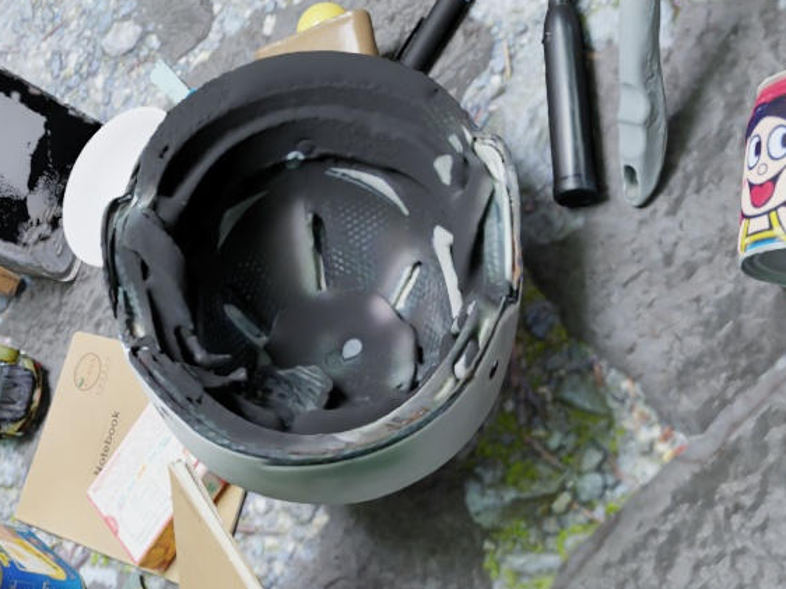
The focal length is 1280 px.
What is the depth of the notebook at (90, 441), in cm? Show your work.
Opposite edges: (42, 430), (246, 498)
Actual size: about 14.9 cm
Size in the image = sqrt((246 - 42)^2 + (498 - 430)^2) = 215 px
Distance = focal length * actual size / size in the image = 1280 * 14.9 / 215 = 88.7 cm
